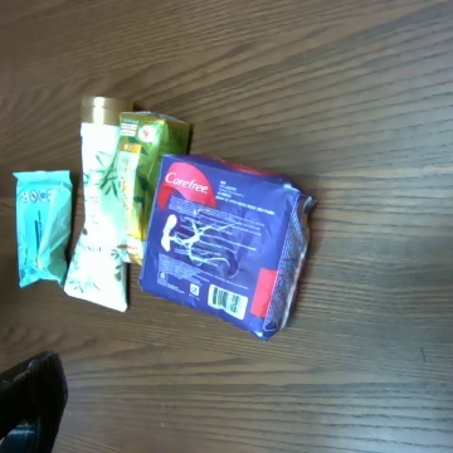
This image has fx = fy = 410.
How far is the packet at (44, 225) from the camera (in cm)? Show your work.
Real size: about 11.8 cm
Endpoints: (42, 171), (46, 278)
Size in pixels = sqrt((46 - 42)^2 + (278 - 171)^2) = 107 px
Distance from the camera = focal length * real size / size in pixels = 410 * 11.8 / 107 = 45.2 cm
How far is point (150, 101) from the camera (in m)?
0.407
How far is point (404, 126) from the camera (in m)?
0.310
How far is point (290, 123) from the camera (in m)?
0.348
